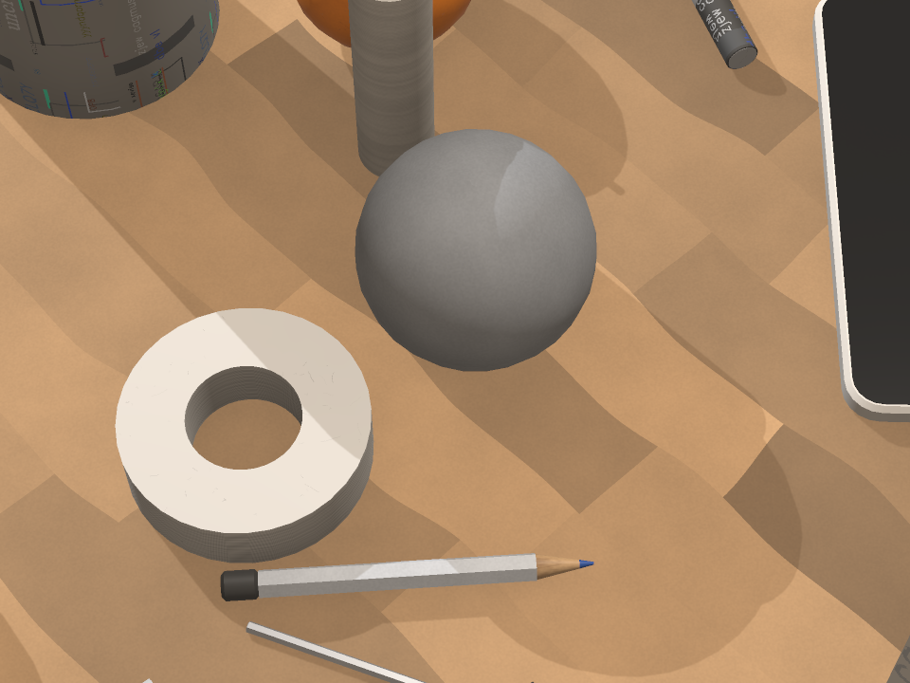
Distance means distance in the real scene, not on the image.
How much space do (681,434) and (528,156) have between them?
0.300 ft

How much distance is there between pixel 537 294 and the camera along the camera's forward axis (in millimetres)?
543

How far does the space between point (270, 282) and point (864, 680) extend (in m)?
0.203

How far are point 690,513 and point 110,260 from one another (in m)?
0.185

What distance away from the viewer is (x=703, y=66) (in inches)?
25.34

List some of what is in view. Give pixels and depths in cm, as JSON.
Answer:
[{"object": "ball", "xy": [476, 249], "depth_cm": 53.6}, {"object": "pencil", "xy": [392, 575], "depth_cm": 54.8}]

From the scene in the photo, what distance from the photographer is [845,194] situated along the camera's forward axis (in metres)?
0.609

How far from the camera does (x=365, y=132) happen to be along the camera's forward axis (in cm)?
60.7

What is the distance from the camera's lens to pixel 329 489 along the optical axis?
0.548 metres

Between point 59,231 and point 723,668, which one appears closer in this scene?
point 723,668

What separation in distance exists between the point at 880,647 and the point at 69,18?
11.17 inches

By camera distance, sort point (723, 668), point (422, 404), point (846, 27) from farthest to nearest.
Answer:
point (846, 27) > point (422, 404) > point (723, 668)

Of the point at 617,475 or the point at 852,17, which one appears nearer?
the point at 617,475

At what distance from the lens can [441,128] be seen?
2.072ft

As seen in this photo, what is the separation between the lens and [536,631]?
0.548m

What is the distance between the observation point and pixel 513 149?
55.1 cm

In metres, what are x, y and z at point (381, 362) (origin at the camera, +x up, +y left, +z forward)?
(-0.006, 0.021, 0.590)

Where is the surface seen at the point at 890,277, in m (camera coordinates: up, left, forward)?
(0.018, -0.126, 0.595)
